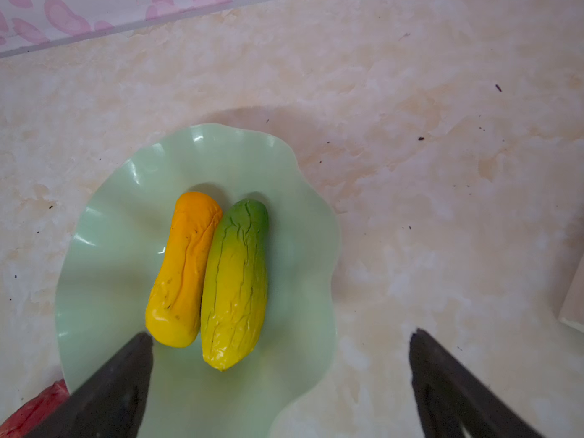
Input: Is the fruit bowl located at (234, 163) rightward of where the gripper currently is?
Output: No.
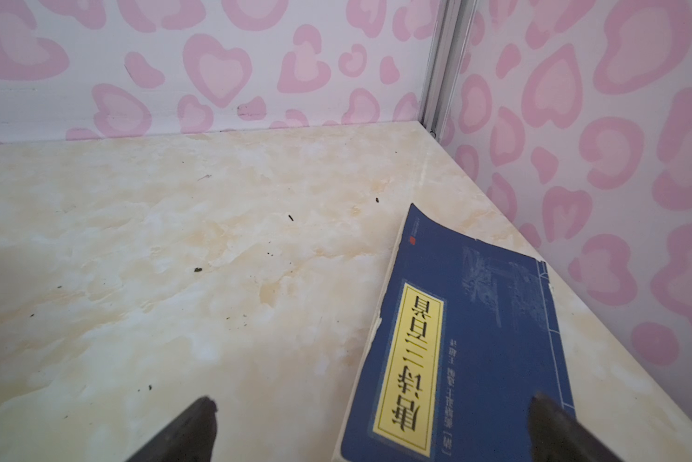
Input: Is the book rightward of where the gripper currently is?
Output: Yes.
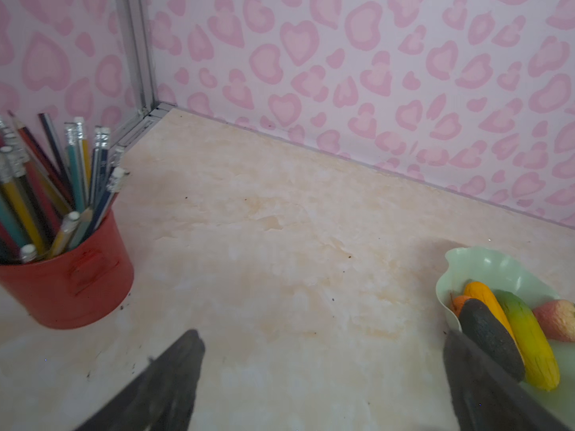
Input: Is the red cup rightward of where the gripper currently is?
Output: No.
